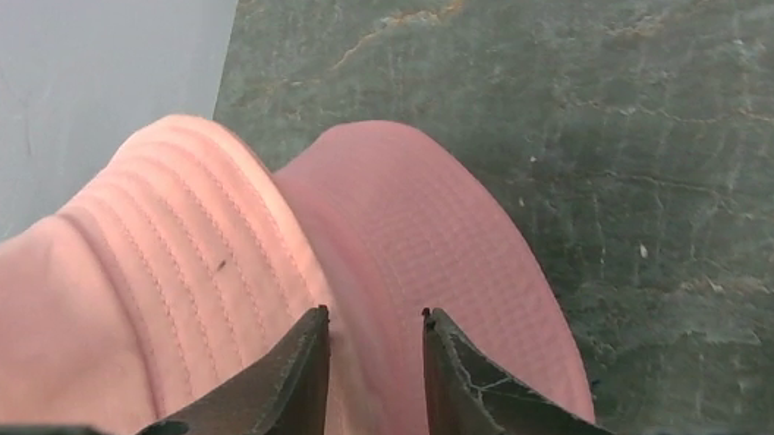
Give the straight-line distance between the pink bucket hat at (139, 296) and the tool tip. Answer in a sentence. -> The gap between the jaw tips and the pink bucket hat at (139, 296) is about 0.071 metres.
